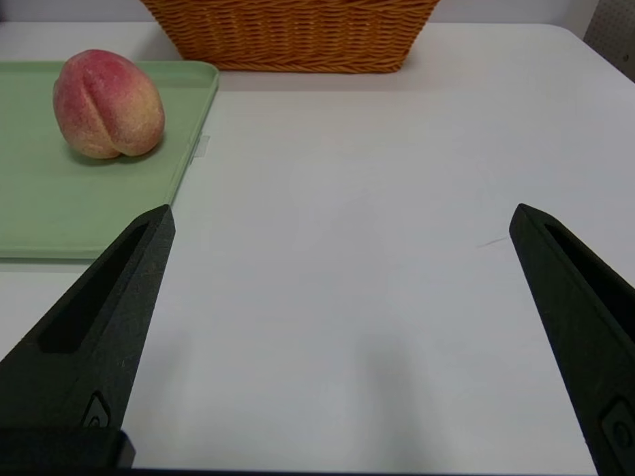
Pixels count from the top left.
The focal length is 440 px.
The camera sees the white table at pixel 339,276 at a depth of 0.248 m.
The camera is separated from the spot at 419,319 by 0.228 m.
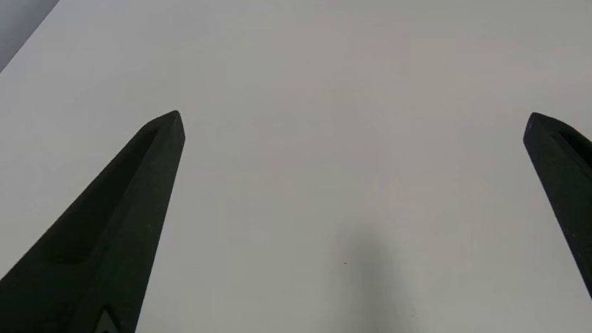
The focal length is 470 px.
The camera sees the spot at 204,82 at a depth of 0.293 m.
The camera is separated from the spot at 175,306 by 0.196 m.
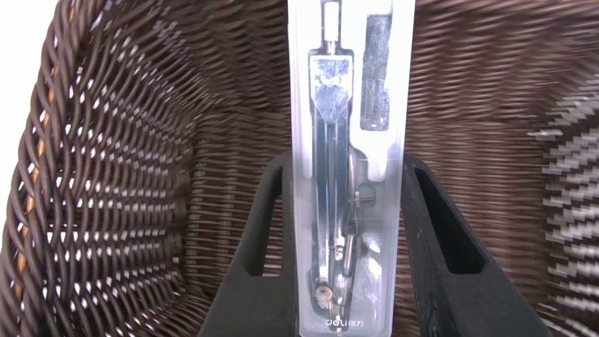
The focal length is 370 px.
The camera sees the spot at 521,186 at a depth of 0.235 m.
The camera is separated from the spot at 371,281 by 0.171 m.
